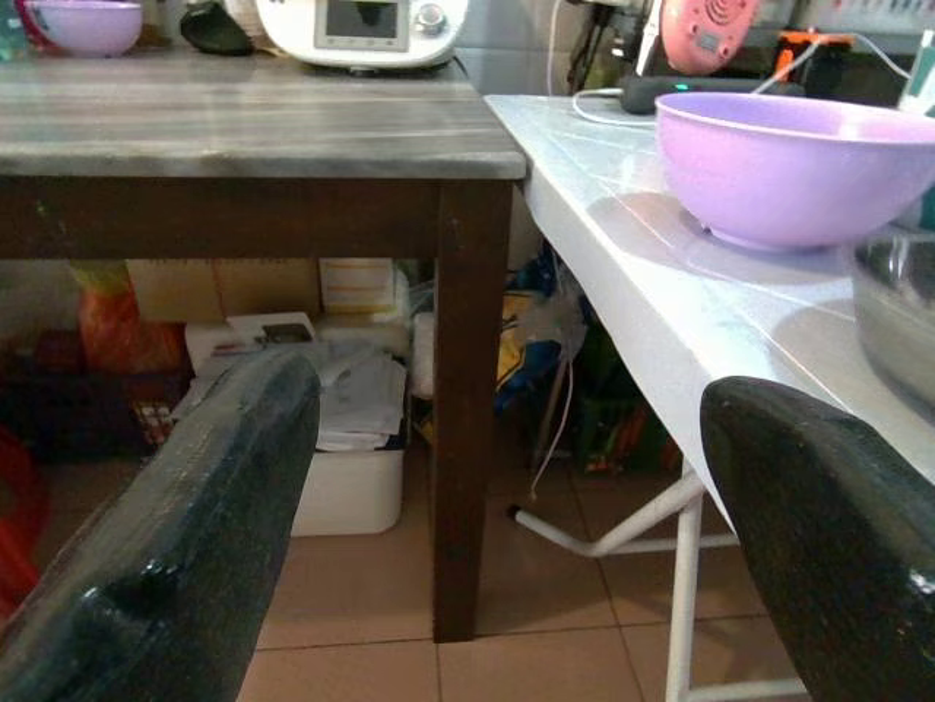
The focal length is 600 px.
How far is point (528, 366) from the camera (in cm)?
87.8
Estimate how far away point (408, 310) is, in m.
1.08
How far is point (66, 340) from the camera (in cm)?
105.7
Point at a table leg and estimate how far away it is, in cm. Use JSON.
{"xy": [472, 208], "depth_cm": 49.4}
